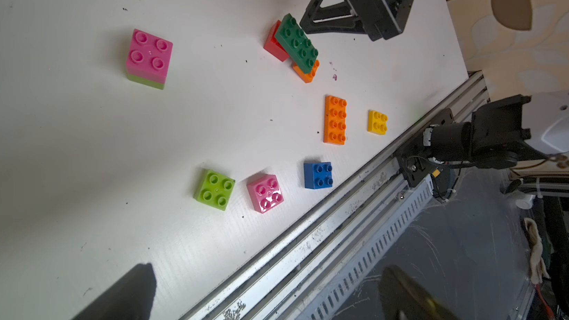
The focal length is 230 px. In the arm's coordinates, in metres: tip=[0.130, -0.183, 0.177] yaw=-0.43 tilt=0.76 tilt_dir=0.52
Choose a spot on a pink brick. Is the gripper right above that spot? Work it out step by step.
Pink brick: at (267, 196)
Spot straight below the gripper: (188, 217)
Offset right in the image ≈ 0.082 m
Offset up in the image ≈ 0.018 m
Image right, in the arm's axes = (cos(yaw), sin(yaw)) = (cos(-0.43), sin(-0.43)) = (0.909, -0.417)
Image up, in the arm's axes = (-sin(yaw), cos(yaw)) = (0.417, 0.909)
Move = offset right × image right + offset up × image up = 0.082 × (0.909, -0.417) + 0.018 × (0.417, 0.909) = (0.082, -0.018) m
New position = tip + move = (0.130, -0.183) + (0.082, -0.018) = (0.212, -0.201) m
Length of the move = √(0.082² + (-0.018)²) = 0.084 m
Lined up (within 0.02 m)? 0.084 ≥ 0.02, so no
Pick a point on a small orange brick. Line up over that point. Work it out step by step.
Small orange brick: at (336, 104)
Spot straight below the gripper: (188, 217)
Offset right in the image ≈ 0.194 m
Offset up in the image ≈ 0.134 m
Image right, in the arm's axes = (cos(yaw), sin(yaw)) = (cos(-0.43), sin(-0.43)) = (0.909, -0.417)
Image up, in the arm's axes = (-sin(yaw), cos(yaw)) = (0.417, 0.909)
Move = offset right × image right + offset up × image up = 0.194 × (0.909, -0.417) + 0.134 × (0.417, 0.909) = (0.232, 0.041) m
New position = tip + move = (0.130, -0.183) + (0.232, 0.041) = (0.362, -0.142) m
Length of the move = √(0.232² + 0.041²) = 0.236 m
Already lined up (within 0.02 m)? 0.236 ≥ 0.02, so no
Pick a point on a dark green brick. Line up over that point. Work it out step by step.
Dark green brick: at (290, 35)
Spot straight below the gripper: (188, 217)
Offset right in the image ≈ 0.103 m
Offset up in the image ≈ 0.197 m
Image right, in the arm's axes = (cos(yaw), sin(yaw)) = (cos(-0.43), sin(-0.43)) = (0.909, -0.417)
Image up, in the arm's axes = (-sin(yaw), cos(yaw)) = (0.417, 0.909)
Move = offset right × image right + offset up × image up = 0.103 × (0.909, -0.417) + 0.197 × (0.417, 0.909) = (0.176, 0.136) m
New position = tip + move = (0.130, -0.183) + (0.176, 0.136) = (0.306, -0.047) m
Length of the move = √(0.176² + 0.136²) = 0.222 m
Already lined up (within 0.02 m)? 0.222 ≥ 0.02, so no
